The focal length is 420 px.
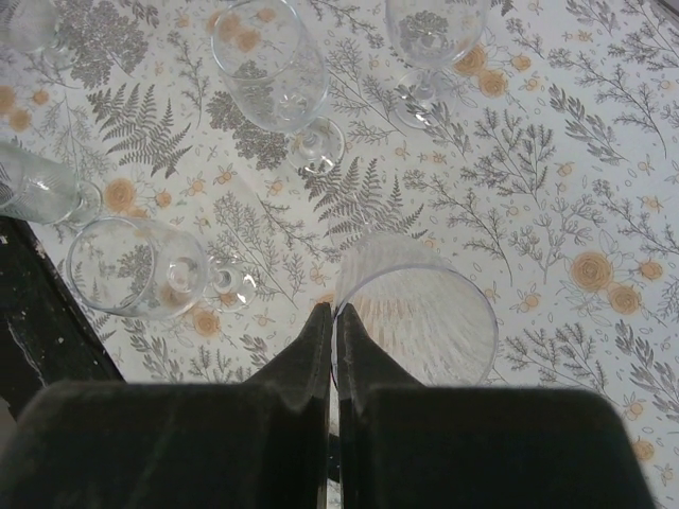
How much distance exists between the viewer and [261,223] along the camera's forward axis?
463mm

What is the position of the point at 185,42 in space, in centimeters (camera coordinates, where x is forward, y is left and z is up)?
(50.0, 18.7, 26.2)

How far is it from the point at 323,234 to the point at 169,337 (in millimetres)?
207

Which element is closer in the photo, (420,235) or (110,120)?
(420,235)

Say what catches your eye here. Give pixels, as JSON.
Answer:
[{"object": "wine glass", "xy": [414, 308]}]

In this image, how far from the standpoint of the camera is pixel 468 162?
1.449 feet

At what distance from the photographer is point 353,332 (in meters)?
0.111

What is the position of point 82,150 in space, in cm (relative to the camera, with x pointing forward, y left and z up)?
(50.3, 31.4, 13.3)

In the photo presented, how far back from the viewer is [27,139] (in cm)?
51.4

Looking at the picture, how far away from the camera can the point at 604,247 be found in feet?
1.363

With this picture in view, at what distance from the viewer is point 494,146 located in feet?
1.443

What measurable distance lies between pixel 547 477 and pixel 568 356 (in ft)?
1.448

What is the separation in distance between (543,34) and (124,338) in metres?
0.572

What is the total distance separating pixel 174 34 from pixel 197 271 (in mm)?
298

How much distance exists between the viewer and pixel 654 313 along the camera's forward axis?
403 millimetres

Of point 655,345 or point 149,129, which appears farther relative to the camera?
point 149,129

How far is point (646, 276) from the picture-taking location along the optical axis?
40.7cm

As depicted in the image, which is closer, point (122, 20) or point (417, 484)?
point (417, 484)
